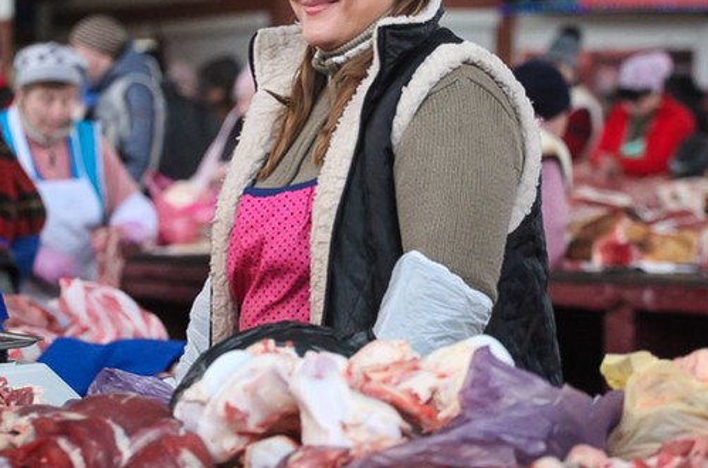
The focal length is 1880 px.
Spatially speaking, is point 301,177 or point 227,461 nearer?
point 227,461

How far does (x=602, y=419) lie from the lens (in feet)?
9.41

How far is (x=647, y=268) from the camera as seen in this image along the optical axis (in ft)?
24.9

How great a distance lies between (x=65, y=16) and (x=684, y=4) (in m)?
6.24

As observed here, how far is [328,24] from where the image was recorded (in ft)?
11.1

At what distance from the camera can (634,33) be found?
18.1 m

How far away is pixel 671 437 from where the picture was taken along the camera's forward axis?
285 centimetres

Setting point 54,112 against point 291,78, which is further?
point 54,112

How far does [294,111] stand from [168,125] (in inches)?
347

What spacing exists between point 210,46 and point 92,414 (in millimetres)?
14483

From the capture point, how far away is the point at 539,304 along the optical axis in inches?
133

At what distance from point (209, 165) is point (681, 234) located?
10.8 ft

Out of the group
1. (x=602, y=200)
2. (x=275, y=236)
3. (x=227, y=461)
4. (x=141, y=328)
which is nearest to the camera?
(x=227, y=461)

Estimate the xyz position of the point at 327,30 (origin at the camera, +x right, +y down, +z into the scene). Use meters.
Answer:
(-0.05, -0.37, 3.37)

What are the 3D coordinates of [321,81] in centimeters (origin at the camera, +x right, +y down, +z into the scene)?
(-6, -29, 359)

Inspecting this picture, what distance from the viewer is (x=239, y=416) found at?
283 cm

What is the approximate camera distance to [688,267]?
7.69 metres

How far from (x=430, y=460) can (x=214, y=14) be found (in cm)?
1471

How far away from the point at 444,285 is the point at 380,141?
0.32m

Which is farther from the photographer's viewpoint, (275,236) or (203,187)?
(203,187)

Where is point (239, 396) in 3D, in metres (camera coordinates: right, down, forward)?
(-0.17, 0.24, 2.81)

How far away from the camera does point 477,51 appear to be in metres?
3.33

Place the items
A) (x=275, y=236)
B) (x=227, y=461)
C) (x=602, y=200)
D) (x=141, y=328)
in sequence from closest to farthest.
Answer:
(x=227, y=461)
(x=275, y=236)
(x=141, y=328)
(x=602, y=200)
